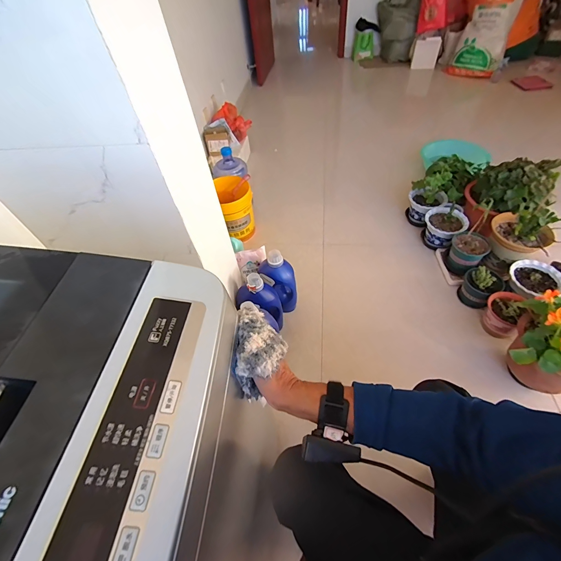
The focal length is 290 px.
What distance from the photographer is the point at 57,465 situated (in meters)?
0.236

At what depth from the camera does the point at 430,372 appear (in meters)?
1.129

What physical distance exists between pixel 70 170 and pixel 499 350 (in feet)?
4.891

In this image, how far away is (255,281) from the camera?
105.8 centimetres

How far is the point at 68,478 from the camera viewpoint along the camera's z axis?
9.06 inches

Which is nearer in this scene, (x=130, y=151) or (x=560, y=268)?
(x=130, y=151)

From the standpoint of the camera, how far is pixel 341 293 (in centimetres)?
136.3

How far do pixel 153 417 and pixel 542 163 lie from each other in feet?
5.822

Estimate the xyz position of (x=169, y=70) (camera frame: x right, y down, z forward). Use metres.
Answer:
(-0.236, -0.447, 0.621)

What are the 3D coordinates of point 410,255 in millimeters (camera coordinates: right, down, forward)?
(675, -132, 1521)

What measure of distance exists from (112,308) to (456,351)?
1271 mm

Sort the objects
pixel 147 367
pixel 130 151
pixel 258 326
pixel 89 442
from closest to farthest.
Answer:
pixel 89 442
pixel 147 367
pixel 258 326
pixel 130 151

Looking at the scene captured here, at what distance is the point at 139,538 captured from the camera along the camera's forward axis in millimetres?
215

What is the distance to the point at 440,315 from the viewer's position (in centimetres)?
127.7

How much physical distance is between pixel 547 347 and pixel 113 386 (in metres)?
1.114

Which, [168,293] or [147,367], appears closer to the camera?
[147,367]

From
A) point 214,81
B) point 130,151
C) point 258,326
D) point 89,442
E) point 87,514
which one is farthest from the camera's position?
point 214,81

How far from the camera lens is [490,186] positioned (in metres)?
1.328

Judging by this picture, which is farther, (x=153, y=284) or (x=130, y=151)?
(x=130, y=151)

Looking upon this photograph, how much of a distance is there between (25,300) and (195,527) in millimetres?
285

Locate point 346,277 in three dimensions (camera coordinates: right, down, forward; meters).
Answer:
(0.323, -0.016, 1.427)

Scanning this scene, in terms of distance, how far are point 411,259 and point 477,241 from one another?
0.967 ft

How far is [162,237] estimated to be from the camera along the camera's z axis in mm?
752
